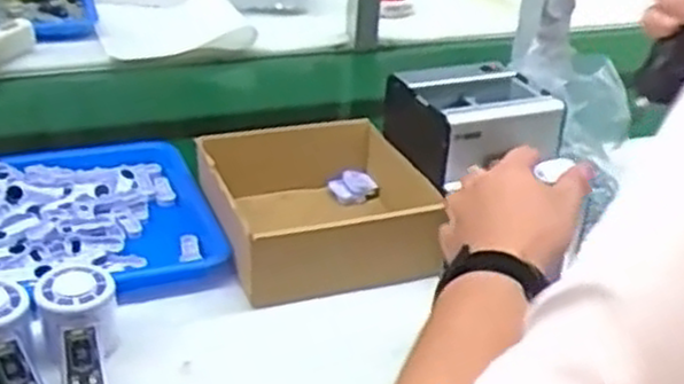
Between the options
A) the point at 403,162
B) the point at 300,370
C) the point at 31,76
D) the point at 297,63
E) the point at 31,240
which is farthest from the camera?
the point at 297,63

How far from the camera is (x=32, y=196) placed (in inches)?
33.39

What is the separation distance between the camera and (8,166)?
0.86m

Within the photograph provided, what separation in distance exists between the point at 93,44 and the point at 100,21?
9.6 centimetres

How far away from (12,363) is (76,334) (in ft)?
0.16

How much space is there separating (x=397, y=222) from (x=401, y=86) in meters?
0.18

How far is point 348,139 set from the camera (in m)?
0.91

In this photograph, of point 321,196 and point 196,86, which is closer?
point 321,196

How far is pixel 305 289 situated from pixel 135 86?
625 millimetres

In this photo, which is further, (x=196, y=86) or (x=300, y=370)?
(x=196, y=86)

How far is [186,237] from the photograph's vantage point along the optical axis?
2.650ft

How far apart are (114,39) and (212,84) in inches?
6.64

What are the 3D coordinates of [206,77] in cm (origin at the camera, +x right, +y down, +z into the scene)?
(-20.4, -17.2, 130.0)

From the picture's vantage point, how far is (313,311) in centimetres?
73.9

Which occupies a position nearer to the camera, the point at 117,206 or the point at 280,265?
the point at 280,265

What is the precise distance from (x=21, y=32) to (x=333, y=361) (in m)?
0.81

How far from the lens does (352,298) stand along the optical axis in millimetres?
755

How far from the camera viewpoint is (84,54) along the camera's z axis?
1.25 m

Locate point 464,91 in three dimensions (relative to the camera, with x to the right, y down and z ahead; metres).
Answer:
(0.122, -0.101, 0.863)

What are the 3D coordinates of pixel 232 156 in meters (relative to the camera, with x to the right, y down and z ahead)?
(-0.113, -0.037, 0.892)

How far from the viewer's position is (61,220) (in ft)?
2.68

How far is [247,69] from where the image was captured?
4.339 feet

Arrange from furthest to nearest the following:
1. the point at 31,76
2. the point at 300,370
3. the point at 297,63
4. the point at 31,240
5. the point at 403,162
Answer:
the point at 297,63
the point at 31,76
the point at 403,162
the point at 31,240
the point at 300,370
